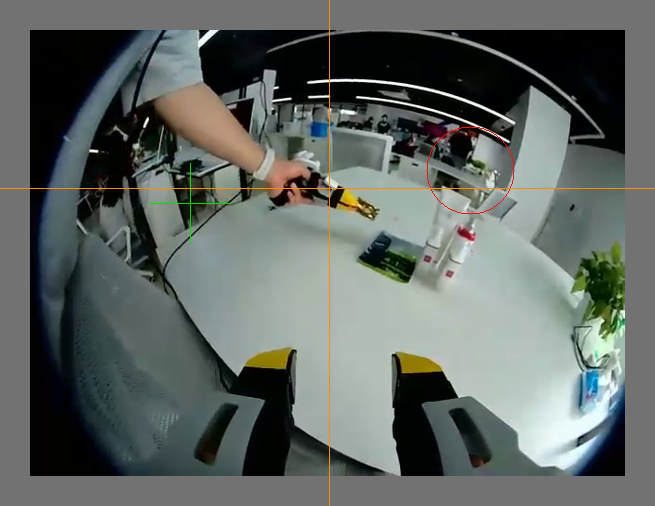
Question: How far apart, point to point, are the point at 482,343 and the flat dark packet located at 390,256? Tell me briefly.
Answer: Approximately 0.270 m.

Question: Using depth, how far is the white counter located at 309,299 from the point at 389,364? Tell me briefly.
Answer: roughly 0.160 m

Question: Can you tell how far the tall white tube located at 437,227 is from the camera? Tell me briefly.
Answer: 0.333 m, roughly.

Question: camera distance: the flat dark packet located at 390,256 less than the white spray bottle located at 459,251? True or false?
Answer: false

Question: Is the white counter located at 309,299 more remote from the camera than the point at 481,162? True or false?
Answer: false

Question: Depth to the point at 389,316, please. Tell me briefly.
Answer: About 0.306 m.

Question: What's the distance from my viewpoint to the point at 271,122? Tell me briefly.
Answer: Close to 2.986 m.

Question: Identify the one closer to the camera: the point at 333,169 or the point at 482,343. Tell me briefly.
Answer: The point at 482,343, I think.

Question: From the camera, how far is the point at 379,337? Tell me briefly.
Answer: Somewhere near 0.275 m.

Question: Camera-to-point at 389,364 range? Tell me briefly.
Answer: I'd estimate 0.242 m.

